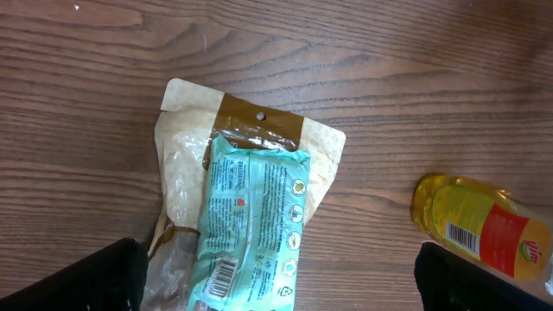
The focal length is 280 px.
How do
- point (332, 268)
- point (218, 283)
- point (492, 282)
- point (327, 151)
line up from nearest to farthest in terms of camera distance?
point (492, 282) < point (218, 283) < point (327, 151) < point (332, 268)

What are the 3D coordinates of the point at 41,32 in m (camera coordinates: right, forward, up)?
(-0.170, 0.201, 0.090)

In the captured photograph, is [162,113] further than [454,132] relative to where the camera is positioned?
No

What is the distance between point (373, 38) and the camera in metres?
0.243

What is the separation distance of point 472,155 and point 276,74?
21.0 centimetres

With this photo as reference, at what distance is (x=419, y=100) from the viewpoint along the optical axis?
258 mm

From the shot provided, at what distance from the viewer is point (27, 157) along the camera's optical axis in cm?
21.1

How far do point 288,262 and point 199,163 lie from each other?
96 millimetres

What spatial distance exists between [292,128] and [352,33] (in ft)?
0.319

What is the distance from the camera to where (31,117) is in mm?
207

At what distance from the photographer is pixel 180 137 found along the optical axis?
207mm

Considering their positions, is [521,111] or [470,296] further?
[521,111]

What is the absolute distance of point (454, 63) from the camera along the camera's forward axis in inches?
10.19

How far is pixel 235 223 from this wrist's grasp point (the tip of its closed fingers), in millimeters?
111

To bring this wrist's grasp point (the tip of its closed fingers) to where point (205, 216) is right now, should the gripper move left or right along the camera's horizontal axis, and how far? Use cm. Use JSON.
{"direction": "left", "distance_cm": 5.1}

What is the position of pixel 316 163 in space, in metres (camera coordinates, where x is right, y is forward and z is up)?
(0.034, 0.240, -0.006)

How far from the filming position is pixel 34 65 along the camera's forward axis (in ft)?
0.665

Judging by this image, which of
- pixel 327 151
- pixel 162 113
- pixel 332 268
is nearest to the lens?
pixel 162 113

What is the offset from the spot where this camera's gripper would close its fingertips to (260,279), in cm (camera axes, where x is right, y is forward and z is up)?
(-1.1, 10.1, -5.2)

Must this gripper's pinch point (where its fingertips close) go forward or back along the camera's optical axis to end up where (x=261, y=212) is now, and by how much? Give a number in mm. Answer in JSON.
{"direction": "forward", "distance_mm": 105}

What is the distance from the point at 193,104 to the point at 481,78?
268mm

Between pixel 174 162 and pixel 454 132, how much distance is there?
0.257 m

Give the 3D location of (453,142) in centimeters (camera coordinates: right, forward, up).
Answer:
(17.1, 27.1, 1.3)

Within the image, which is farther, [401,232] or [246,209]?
[401,232]

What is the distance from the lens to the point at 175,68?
0.719 feet

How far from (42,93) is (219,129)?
133 mm

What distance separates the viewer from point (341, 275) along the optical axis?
0.889 feet
